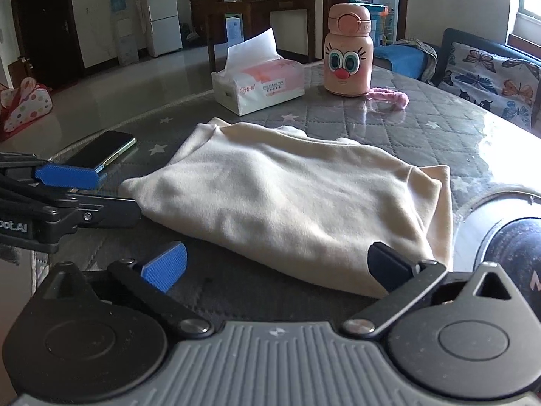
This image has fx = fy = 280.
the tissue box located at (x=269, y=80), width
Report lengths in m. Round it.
0.13 m.

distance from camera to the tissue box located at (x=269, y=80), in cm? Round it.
39 cm.

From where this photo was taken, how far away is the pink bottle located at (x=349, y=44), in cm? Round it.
39 cm.

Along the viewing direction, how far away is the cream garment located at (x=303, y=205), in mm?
213 mm.

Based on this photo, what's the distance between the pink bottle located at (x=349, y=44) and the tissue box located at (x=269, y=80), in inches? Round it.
5 in.

